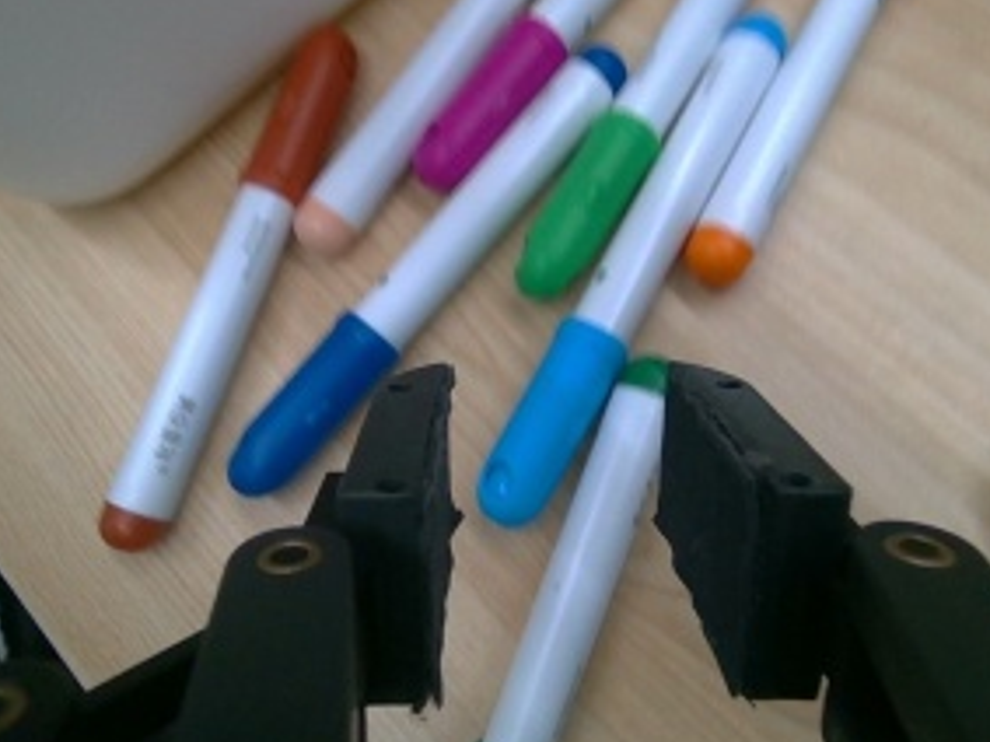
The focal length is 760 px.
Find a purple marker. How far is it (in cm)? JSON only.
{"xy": [526, 57], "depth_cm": 18.1}
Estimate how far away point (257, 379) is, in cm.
18.5
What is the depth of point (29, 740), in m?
0.052
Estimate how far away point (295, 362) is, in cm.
18.5
